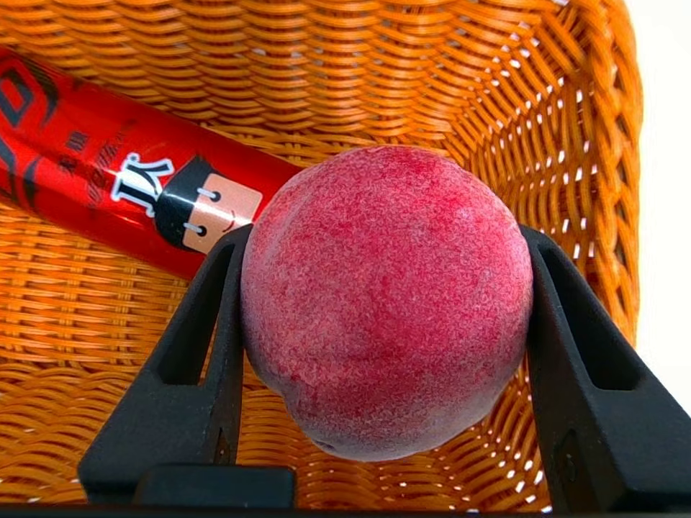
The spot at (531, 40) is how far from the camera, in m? The spot at (531, 40) sits 0.163 meters from the camera.
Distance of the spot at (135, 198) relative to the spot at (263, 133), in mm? As the crow flies, the spot at (263, 133) to the spot at (135, 198) is 82 millimeters.
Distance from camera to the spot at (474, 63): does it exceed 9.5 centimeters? Yes.
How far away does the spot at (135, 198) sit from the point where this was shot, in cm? The spot at (135, 198) has a depth from the camera of 15.3 centimeters.
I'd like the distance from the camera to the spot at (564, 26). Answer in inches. The camera sees the spot at (564, 26) at a depth of 5.9 inches.
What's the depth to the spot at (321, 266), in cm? From the viewpoint of this photo, the spot at (321, 266) is 9.5 centimeters away.
